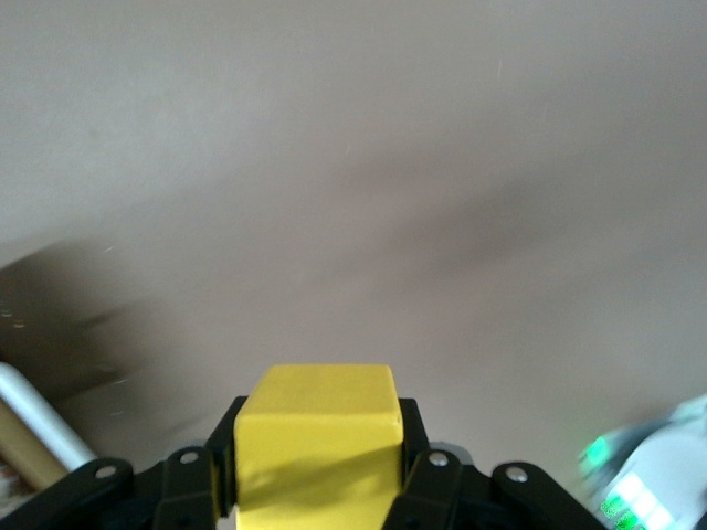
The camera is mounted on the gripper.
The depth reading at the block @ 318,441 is 12.3 centimeters.
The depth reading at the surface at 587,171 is 47.4 centimeters.
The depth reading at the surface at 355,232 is 47.4 centimeters.
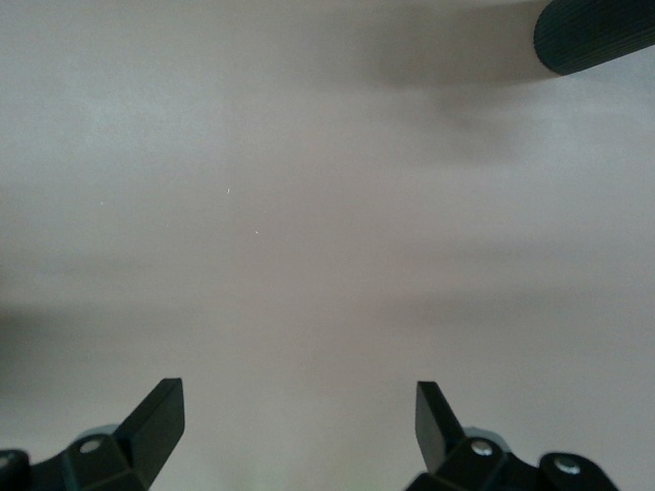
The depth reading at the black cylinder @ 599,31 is 39.4 centimeters.
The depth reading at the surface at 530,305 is 57.9 centimeters.
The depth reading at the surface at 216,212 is 53.8 centimeters.
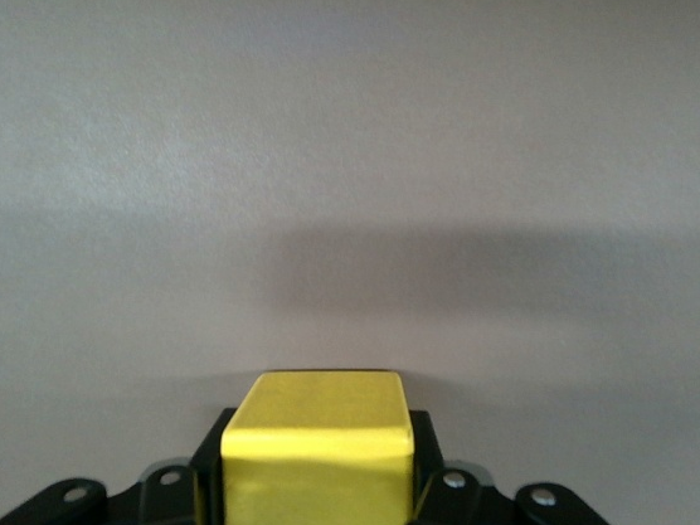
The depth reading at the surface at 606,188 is 16.1 centimeters.
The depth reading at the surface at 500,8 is 15.5 centimeters.
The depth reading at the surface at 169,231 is 16.5 centimeters.
